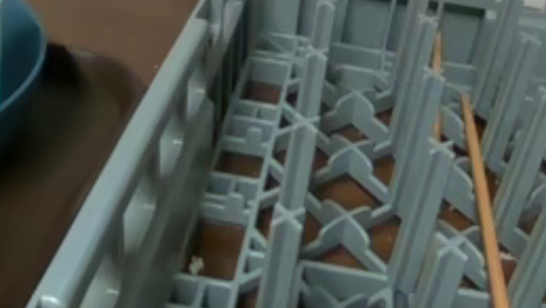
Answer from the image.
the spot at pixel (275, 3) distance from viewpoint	0.445 m.
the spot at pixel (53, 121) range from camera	0.387 m.
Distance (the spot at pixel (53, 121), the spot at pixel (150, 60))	0.090 m.
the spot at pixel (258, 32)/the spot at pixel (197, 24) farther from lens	The spot at pixel (258, 32).
